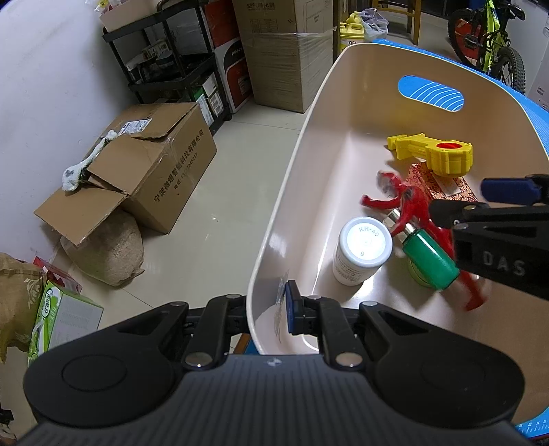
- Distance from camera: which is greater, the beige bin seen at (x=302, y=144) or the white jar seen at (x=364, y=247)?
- The white jar.
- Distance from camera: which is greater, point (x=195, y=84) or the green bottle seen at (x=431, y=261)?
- Point (x=195, y=84).
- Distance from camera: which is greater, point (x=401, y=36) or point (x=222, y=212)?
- Point (x=401, y=36).
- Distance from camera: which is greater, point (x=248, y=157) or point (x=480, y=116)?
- Point (x=248, y=157).
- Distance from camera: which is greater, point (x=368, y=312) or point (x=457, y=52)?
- Point (x=457, y=52).
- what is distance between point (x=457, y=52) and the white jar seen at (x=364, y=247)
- Around 203.3 cm.
